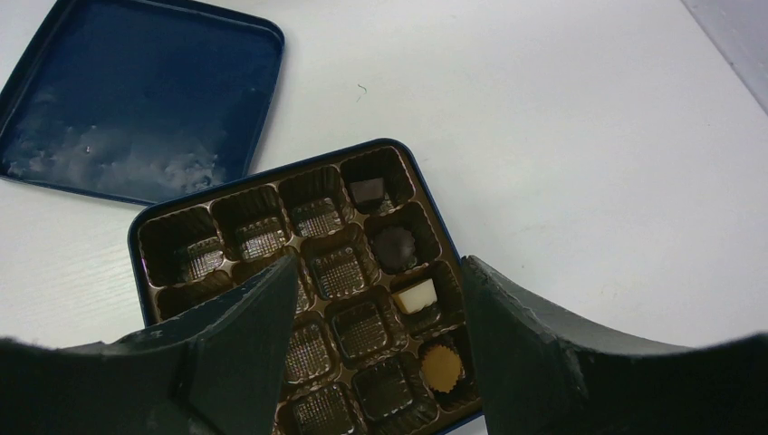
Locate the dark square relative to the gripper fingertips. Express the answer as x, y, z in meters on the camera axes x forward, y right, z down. [0.134, -0.009, -0.037]
